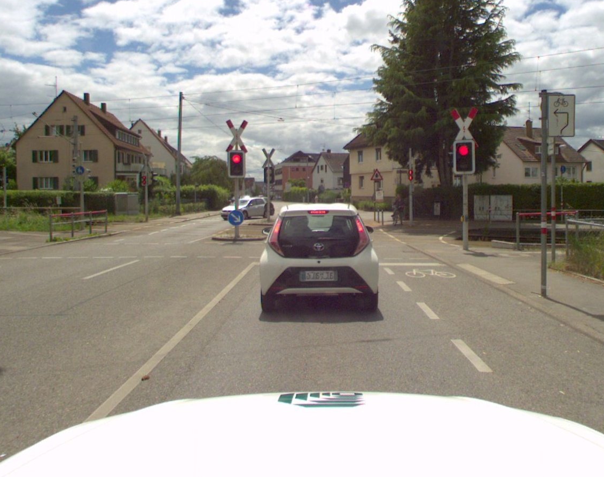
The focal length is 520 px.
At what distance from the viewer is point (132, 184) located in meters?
57.1

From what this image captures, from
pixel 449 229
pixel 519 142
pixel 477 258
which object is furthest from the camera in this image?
pixel 519 142

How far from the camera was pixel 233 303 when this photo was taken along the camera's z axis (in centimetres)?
765

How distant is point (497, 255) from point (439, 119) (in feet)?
56.3

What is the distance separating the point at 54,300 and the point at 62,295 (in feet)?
2.16

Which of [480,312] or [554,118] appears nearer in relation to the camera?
[480,312]

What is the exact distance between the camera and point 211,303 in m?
7.69

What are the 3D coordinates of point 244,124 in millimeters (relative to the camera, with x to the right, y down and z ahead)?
(-2125, -4240, 19133)

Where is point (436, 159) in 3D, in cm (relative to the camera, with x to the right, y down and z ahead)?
(867, -507, 3275)

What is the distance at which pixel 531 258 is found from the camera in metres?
12.4

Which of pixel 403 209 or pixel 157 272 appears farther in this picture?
pixel 403 209

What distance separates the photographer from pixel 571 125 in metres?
7.57

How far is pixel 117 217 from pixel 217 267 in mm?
25328

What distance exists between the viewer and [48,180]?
5628 cm

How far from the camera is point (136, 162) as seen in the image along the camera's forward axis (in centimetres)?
6711

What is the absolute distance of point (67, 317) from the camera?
22.8 ft

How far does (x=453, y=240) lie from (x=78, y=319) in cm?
1592

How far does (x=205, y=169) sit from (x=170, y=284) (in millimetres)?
69046

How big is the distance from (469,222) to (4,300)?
23.6m

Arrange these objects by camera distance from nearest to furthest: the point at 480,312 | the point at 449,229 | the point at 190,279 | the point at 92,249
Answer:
the point at 480,312 → the point at 190,279 → the point at 92,249 → the point at 449,229

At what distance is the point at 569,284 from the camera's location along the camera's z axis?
28.2 feet

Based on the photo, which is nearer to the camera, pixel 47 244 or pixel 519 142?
pixel 47 244

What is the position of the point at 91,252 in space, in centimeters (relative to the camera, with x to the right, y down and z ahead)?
(-607, 38, 1521)
